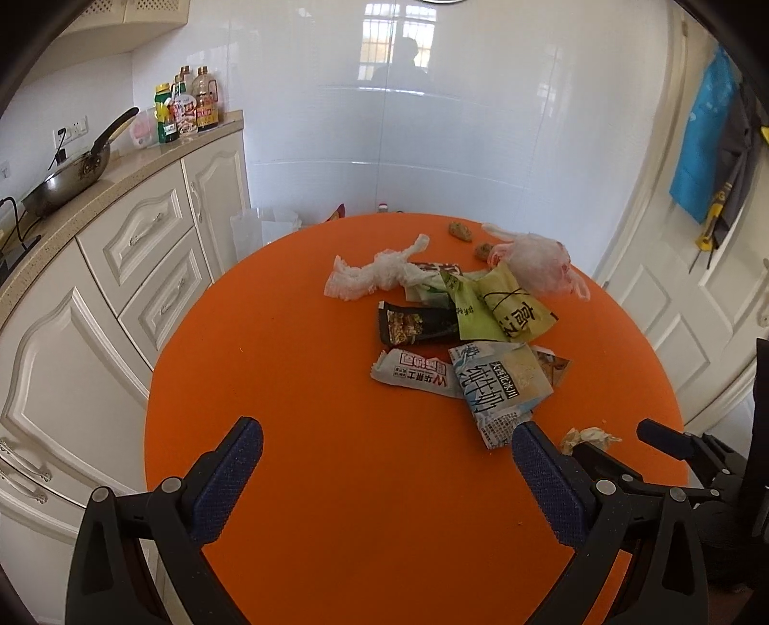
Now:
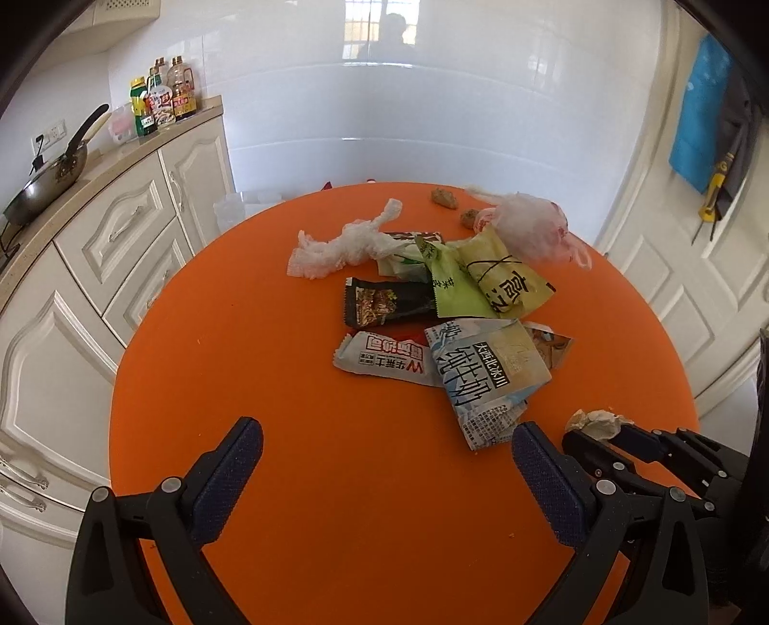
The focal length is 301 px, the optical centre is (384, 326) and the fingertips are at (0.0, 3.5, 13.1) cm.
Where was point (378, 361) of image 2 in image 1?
[410, 374]
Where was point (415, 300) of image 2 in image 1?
[437, 323]
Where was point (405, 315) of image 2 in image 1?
[433, 337]
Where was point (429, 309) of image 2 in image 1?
[452, 332]
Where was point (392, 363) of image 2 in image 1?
[421, 377]
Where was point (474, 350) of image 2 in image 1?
[490, 368]
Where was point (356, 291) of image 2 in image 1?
[387, 314]
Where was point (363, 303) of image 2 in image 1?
[394, 324]
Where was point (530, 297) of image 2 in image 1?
[536, 325]
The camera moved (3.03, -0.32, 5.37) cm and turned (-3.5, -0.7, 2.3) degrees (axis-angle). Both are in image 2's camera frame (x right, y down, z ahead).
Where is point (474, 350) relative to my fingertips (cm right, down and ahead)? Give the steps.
In image 1: (490, 368)
Lens distortion: too large to triangulate
Depth ≈ 21.0 cm
Right of the camera ≈ 6.5 cm
Down from the camera ≈ 1.7 cm
From the fingertips = (right, down, depth) - fingertips = (6.5, 1.7, 21.0) - (0.0, 3.5, 13.1) = (6.5, -1.8, 7.9) cm
Between the fingers? no
